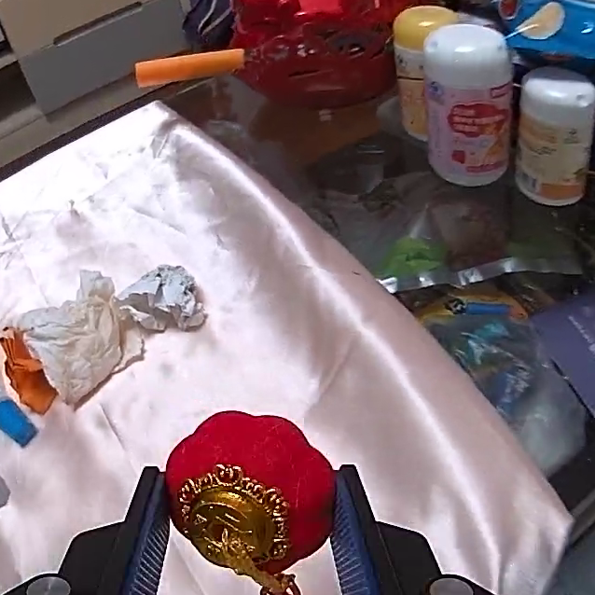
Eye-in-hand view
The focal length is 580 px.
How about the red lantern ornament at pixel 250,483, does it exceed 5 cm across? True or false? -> False.
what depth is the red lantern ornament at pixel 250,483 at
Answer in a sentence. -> The distance between the lens and the red lantern ornament at pixel 250,483 is 0.109 m.
